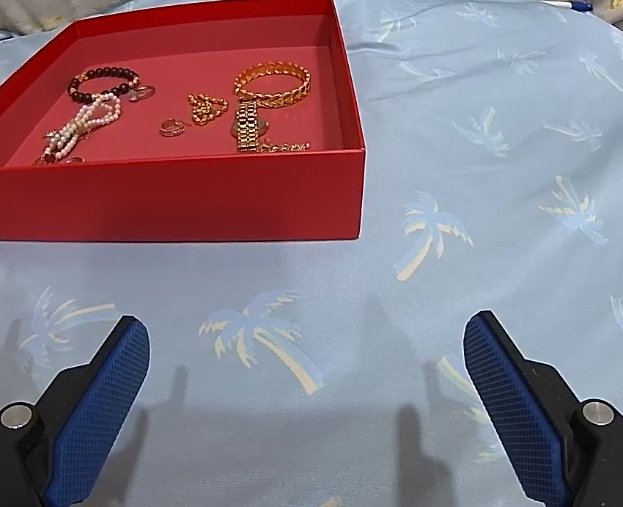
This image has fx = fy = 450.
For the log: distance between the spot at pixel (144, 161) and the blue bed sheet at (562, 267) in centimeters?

19.3 cm

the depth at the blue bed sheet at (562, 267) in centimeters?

19.1 cm

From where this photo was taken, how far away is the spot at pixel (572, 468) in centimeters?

6.4 cm

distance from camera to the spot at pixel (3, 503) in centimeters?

5.1 cm

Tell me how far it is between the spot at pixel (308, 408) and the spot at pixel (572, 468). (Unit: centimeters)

10.1 cm

